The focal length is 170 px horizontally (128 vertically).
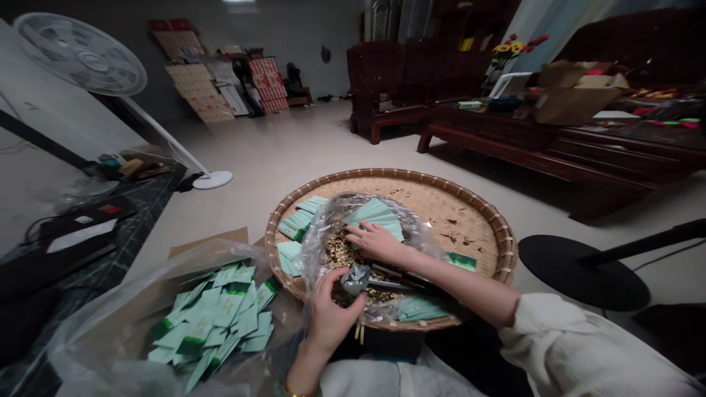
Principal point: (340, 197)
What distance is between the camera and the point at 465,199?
0.585m

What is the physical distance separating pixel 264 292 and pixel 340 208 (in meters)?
0.361

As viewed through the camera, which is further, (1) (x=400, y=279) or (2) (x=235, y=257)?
(2) (x=235, y=257)

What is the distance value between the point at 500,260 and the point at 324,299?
0.419 metres

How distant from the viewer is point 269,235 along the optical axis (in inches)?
20.09

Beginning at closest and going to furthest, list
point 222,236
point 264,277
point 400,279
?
point 400,279, point 264,277, point 222,236

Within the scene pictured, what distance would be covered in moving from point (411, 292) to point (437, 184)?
501 mm

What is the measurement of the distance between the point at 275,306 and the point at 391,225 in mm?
402

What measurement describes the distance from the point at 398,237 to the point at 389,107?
1975mm

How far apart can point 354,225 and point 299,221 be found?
0.717 feet

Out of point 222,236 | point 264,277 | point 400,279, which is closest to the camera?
point 400,279

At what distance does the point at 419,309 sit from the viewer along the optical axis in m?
0.319

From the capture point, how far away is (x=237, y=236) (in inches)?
26.73

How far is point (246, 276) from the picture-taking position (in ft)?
1.729

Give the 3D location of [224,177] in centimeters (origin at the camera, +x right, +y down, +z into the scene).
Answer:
(-113.5, -26.6, 168.0)

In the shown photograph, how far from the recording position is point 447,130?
139.0 cm

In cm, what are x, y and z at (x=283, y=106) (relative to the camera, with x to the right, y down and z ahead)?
(-140.2, -299.7, 422.3)

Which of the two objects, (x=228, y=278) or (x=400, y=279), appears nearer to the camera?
(x=400, y=279)

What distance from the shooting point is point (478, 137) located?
1203mm

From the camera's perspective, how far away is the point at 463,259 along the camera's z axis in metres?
0.440

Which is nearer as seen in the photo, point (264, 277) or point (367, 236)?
point (367, 236)

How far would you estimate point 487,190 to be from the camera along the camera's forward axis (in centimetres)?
162.5

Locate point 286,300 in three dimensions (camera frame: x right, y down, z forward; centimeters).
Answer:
(-13.5, 34.1, 43.1)
